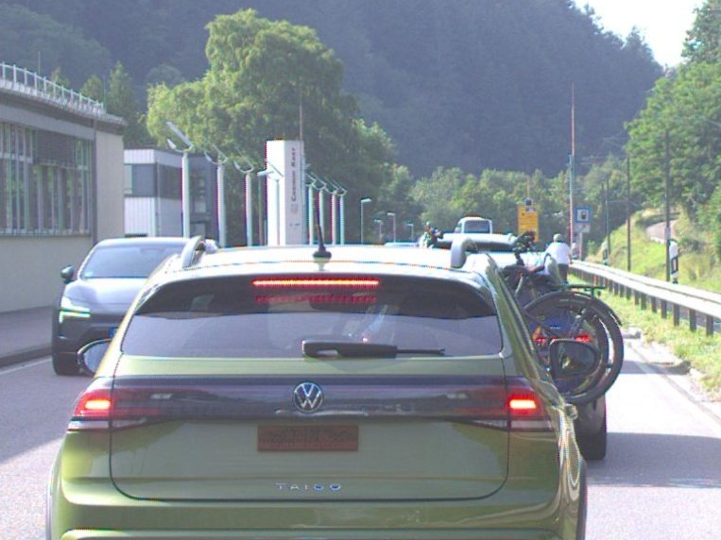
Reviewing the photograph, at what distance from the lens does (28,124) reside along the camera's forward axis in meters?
61.2

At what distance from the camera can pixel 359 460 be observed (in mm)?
9382

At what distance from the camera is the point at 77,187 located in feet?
223

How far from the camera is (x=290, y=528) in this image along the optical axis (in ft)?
31.2

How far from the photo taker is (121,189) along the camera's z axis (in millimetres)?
74383

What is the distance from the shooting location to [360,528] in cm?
949
